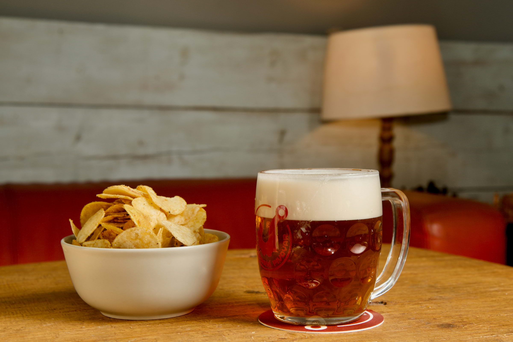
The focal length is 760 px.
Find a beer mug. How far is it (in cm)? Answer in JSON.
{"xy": [326, 242], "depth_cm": 60.9}
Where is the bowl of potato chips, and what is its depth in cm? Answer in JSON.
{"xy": [143, 254], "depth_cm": 61.6}
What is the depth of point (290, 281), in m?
0.62
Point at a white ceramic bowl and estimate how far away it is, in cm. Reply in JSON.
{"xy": [146, 277], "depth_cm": 62.3}
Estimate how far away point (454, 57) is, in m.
1.98
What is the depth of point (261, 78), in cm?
177.6
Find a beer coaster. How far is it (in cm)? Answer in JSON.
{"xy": [349, 327], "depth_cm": 61.5}
